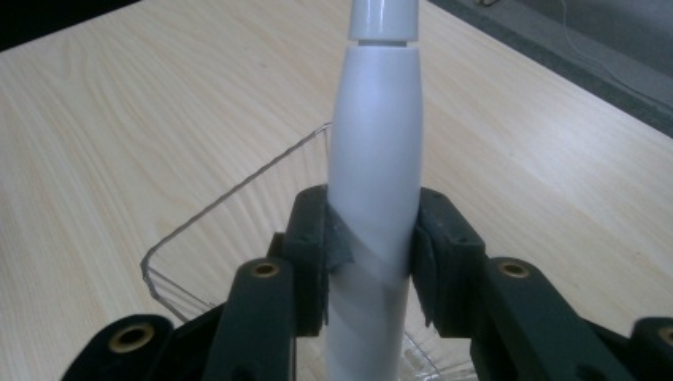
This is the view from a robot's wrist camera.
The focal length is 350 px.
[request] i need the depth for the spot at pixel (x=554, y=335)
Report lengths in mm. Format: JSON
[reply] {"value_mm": 52}
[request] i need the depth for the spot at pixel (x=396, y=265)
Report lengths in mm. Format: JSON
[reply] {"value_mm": 91}
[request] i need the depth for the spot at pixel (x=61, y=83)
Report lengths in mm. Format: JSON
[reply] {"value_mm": 320}
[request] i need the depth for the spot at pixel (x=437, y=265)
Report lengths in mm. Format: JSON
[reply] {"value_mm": 77}
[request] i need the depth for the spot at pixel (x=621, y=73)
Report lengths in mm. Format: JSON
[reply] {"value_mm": 1126}
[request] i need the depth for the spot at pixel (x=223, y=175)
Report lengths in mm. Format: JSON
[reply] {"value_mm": 263}
